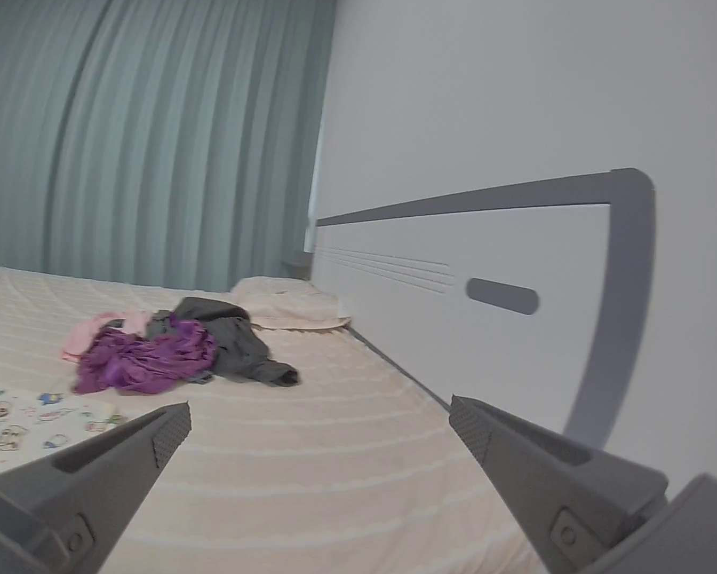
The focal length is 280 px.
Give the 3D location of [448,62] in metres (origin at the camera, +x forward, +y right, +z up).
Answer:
(0.574, 0.252, 0.561)

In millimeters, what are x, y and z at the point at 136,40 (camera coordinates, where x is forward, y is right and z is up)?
(1057, -1445, 1683)

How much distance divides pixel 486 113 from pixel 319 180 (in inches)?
53.17

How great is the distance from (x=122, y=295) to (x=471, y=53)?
4.939 ft

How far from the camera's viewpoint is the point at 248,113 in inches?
60.46

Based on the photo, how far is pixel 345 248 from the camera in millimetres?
1149

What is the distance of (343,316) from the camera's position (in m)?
1.02

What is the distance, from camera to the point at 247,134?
1.56 metres

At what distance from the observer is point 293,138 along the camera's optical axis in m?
1.71

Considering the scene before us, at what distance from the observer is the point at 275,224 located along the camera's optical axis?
1.79m

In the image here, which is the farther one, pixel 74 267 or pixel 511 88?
pixel 74 267

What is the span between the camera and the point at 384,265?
33.22 inches

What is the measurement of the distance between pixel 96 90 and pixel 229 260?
1527 mm

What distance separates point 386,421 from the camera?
518 millimetres

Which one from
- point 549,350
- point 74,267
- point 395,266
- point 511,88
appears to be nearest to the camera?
point 549,350

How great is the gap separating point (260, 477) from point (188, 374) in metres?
0.28

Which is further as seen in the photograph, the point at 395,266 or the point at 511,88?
the point at 395,266

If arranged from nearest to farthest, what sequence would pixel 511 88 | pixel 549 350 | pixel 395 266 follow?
pixel 549 350 → pixel 511 88 → pixel 395 266

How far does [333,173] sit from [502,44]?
1.11 meters

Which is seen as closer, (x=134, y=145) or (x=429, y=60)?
(x=429, y=60)

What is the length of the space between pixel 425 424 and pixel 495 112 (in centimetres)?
61.9

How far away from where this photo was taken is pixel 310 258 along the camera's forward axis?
66.05 inches

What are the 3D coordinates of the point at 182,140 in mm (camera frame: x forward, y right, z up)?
(1370, -1082, 924)
